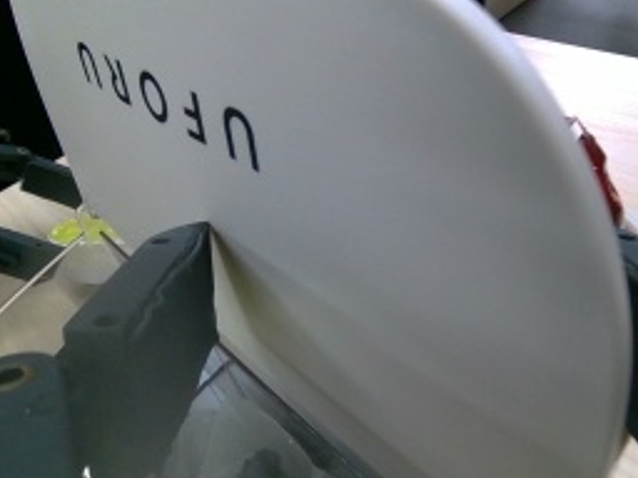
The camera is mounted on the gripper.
the spot at pixel 340,185 distance to camera = 6.8 cm
viewer distance to the spot at pixel 342,429 = 9.0 cm
measured depth of the spot at pixel 484,441 = 6.1 cm
the spot at pixel 634,192 farther than the spot at pixel 489,292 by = 24.5 cm
real distance the spot at pixel 634,192 to the spot at pixel 484,441 = 29.5 cm
the spot at pixel 547,392 depth (from camera) = 5.2 cm
sensor-to-spot at pixel 225,8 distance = 5.9 cm
